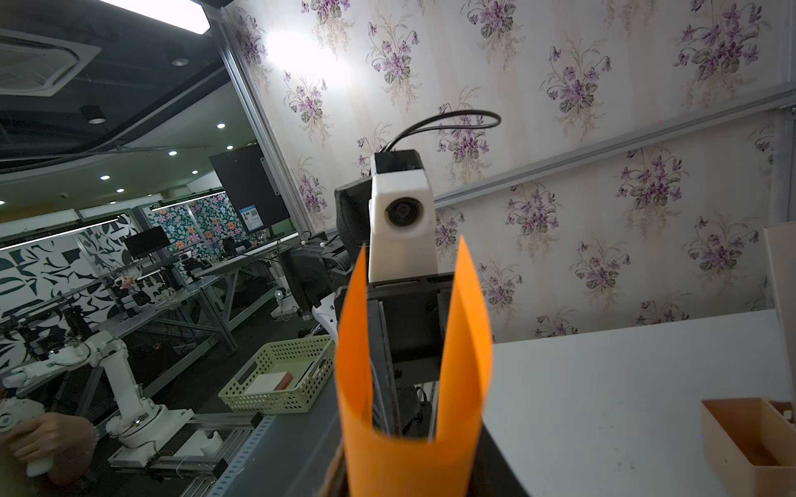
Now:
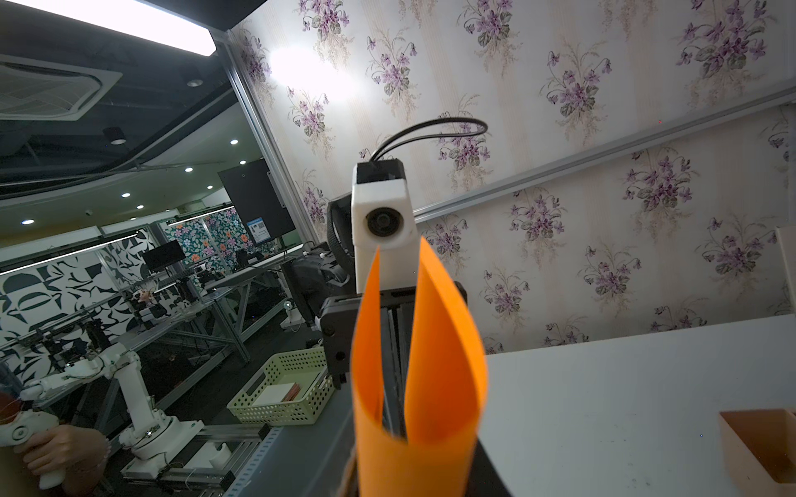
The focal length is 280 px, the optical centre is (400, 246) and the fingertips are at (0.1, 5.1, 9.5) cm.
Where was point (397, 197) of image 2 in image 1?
[419, 188]
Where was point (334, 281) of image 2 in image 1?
[337, 269]
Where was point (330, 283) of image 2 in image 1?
[333, 272]
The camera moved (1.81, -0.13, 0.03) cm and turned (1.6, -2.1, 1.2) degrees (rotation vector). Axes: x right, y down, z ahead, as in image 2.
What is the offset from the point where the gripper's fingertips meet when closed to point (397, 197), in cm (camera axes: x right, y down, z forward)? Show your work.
In image 1: (419, 188)
Lens distortion: small
Corrected for the turn = (419, 188) rotated by (-1.6, 2.1, -1.2) degrees = (428, 195)
Disparity in x = 428 - 397 = 31 px
Pixels from centre = 428 - 400 = 28 px
Depth = (focal length · move right - pixels from centre · move ahead) / disparity = (280 · 1.81 - 28 · 0.03) / 31 = (506.8 - 0.84) / 31 = 505.96 / 31 = 16.3 cm
Right of the camera ≈ -0.2 cm
Down from the camera ≈ -2.7 cm
From the fingertips = (right, down, depth) - fingertips = (-0.2, -2.7, 16.3) - (0.1, 5.1, 9.5) = (-0.3, -7.8, 6.8) cm
Is that point where the fingertips would close? no
